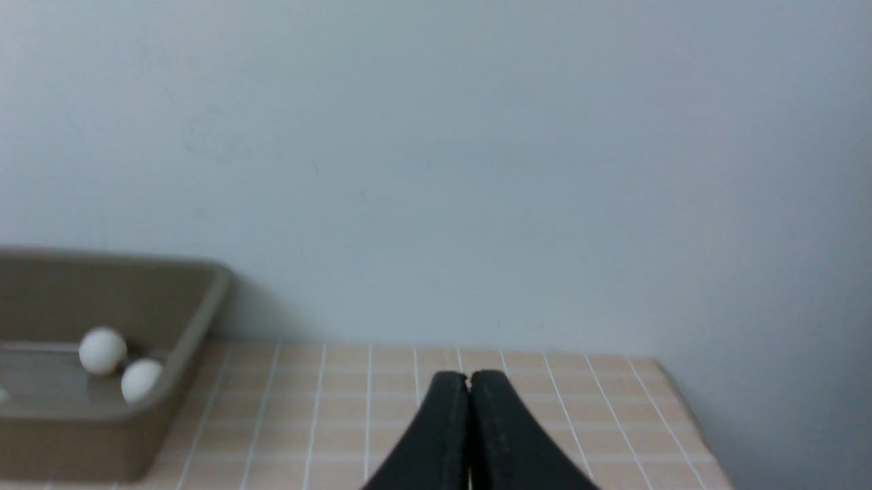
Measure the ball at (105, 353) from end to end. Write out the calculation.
Actual size ~ 4.0 cm
Opposite edges: (84, 336), (118, 365)
Apparent size = sqrt((118 - 84)**2 + (365 - 336)**2) = 45 px
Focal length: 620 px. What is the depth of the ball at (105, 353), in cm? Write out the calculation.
Distance from the camera = focal length * actual size / apparent size = 620 * 4.0 / 45 = 55.1 cm
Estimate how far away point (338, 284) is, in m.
0.642
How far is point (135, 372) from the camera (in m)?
0.540
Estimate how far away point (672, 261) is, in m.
0.647
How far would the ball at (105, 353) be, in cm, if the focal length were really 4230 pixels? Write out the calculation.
Distance from the camera = focal length * actual size / apparent size = 4230 * 4.0 / 45 = 376.0 cm
